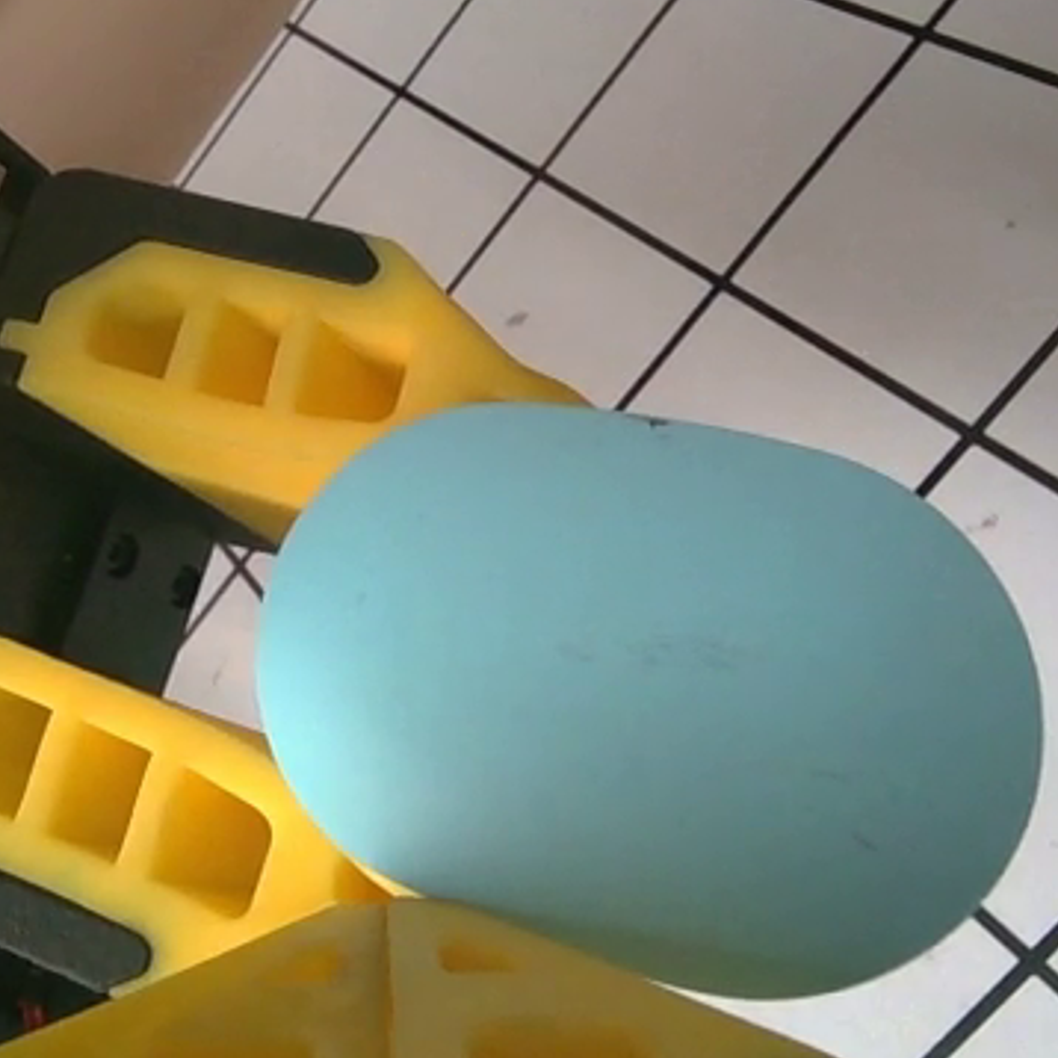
Query: will need to grip the tile seen at column 752, row 75, how wide is it
Report lengths in mm. Roughly is fine. Just the number.
Result: 94
